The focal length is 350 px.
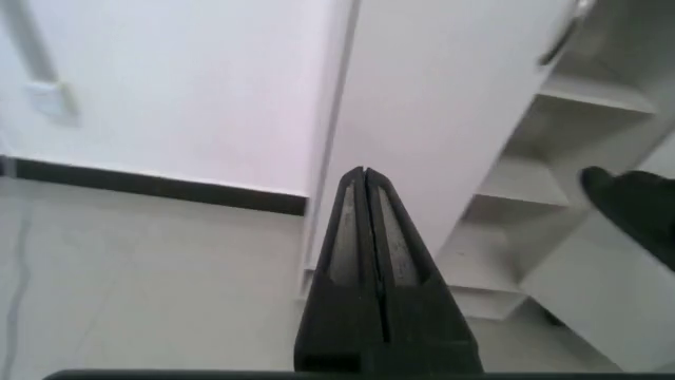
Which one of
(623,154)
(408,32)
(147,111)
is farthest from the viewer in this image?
(147,111)

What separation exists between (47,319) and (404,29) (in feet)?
2.533

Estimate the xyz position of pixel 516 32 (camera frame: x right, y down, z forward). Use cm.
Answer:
(17.6, -15.6, 33.2)

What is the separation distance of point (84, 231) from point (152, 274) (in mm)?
187

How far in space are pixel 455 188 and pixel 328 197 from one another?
6.91 inches

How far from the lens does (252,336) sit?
664mm

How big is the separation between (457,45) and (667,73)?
1.094 feet

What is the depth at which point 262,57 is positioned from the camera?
1.944ft

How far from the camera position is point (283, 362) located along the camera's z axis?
636mm

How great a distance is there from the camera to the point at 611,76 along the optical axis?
529mm

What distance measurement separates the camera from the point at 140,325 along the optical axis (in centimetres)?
64.4

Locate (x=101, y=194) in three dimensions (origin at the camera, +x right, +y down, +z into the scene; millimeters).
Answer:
(-541, 5, 795)

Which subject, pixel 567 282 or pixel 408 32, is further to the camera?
pixel 567 282

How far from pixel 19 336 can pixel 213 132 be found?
0.499m

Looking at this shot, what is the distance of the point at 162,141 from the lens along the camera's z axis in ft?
2.316

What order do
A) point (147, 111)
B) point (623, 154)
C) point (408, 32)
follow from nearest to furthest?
1. point (408, 32)
2. point (623, 154)
3. point (147, 111)

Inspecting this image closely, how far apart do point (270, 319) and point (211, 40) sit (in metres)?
0.526

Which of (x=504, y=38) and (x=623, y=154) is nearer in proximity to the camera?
(x=504, y=38)

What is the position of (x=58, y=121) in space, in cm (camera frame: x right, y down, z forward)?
(-53.6, -13.7, 66.3)

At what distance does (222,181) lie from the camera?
777 mm

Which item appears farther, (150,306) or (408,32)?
(150,306)

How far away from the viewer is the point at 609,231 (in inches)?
20.17

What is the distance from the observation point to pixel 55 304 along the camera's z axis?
64.6 centimetres
